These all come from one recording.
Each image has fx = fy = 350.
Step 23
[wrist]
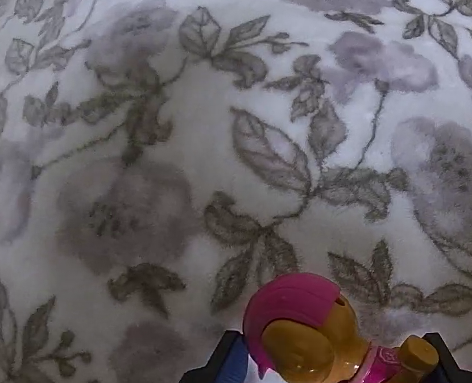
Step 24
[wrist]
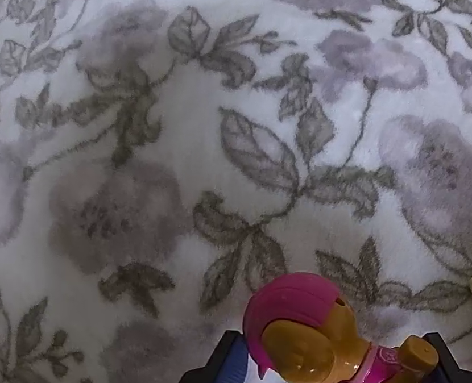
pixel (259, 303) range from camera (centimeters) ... 10.4
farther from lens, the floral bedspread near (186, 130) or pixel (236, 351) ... floral bedspread near (186, 130)
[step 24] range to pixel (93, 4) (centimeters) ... 22.0
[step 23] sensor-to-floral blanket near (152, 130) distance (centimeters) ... 17.4
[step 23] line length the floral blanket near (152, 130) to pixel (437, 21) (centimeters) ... 19.9
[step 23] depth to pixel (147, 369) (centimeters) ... 13.2
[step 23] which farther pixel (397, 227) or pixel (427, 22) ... pixel (427, 22)
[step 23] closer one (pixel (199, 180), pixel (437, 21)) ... pixel (199, 180)
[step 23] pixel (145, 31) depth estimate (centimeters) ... 20.3
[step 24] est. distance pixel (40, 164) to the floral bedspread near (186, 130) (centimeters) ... 8.5
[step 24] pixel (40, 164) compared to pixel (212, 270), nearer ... pixel (212, 270)
